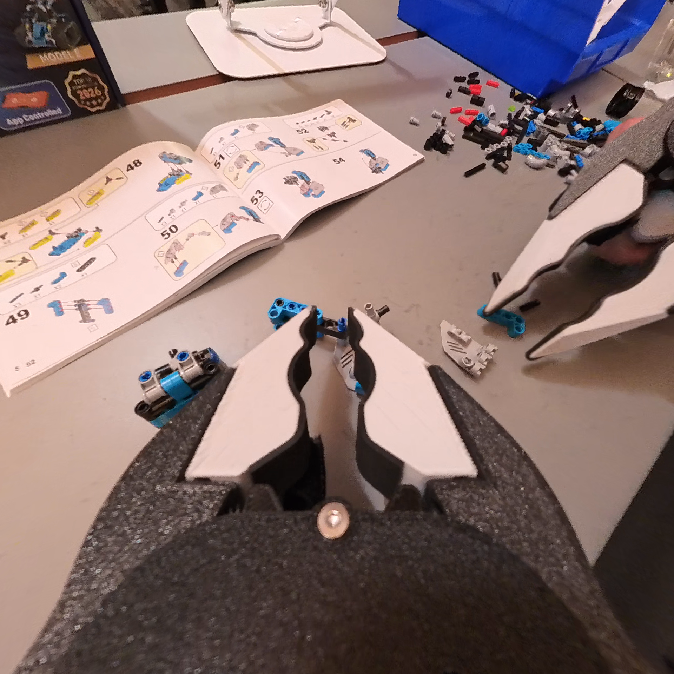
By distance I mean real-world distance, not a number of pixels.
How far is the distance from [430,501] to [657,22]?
3.452 ft

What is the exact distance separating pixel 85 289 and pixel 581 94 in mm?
621

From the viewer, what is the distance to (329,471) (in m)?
0.156

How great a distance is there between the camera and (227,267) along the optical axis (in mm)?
207

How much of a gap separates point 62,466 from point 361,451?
0.541 feet

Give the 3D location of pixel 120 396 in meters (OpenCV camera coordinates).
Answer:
(-0.124, 0.034, 0.162)

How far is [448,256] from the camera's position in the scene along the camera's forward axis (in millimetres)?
235

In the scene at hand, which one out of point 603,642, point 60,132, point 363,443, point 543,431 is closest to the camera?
point 603,642

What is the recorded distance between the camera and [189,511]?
2.21 inches

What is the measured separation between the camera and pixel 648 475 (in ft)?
0.559

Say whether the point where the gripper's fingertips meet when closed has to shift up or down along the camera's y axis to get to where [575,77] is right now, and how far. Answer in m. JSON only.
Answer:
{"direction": "up", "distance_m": 0.304}

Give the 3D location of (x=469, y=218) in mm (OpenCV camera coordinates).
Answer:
(121, -108, 258)

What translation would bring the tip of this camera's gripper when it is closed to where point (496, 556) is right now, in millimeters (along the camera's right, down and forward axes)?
(27, 51, -106)

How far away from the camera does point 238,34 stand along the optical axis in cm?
35.4

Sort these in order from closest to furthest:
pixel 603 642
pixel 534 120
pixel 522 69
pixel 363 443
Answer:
pixel 603 642 → pixel 363 443 → pixel 534 120 → pixel 522 69

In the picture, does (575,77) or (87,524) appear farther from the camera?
(575,77)

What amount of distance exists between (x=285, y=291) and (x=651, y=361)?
276mm

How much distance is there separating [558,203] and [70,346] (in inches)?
11.85

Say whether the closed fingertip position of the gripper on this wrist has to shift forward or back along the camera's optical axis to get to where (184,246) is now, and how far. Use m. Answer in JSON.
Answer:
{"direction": "forward", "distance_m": 0.042}

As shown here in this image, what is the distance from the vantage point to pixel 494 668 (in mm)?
37

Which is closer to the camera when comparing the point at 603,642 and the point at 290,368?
the point at 603,642

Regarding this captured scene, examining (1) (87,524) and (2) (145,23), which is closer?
(1) (87,524)

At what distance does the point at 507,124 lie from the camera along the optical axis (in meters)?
0.328

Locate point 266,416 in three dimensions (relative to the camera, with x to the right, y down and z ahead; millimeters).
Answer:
(-19, 21, 77)

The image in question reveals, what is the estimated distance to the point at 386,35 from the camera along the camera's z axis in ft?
1.340

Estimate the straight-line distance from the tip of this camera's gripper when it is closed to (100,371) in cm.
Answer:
14.4

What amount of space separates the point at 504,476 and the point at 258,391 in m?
0.066
